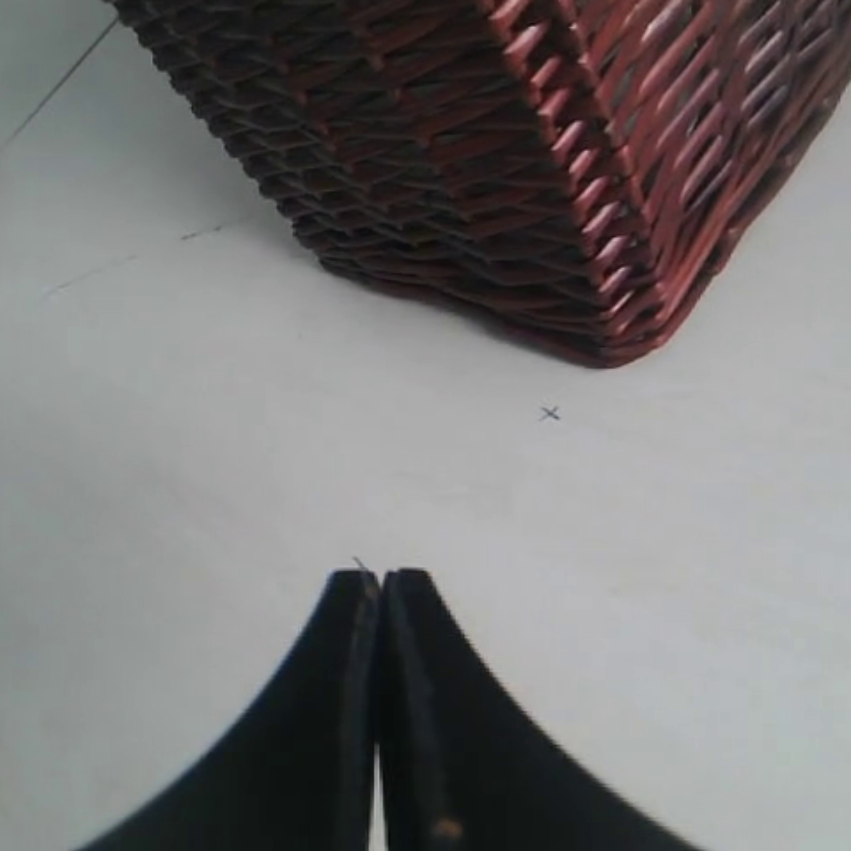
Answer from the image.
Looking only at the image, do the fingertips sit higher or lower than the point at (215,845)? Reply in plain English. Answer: The fingertips are higher in the image.
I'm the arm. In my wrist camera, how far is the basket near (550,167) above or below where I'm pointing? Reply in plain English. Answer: Roughly 4.1 cm up.
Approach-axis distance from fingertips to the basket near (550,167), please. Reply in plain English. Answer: About 18.5 cm along the axis.
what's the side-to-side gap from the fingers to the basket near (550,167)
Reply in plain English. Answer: Roughly 5.8 cm to the right for the basket near (550,167).
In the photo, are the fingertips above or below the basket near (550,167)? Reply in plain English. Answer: In the photo, the fingertips are below the basket near (550,167).
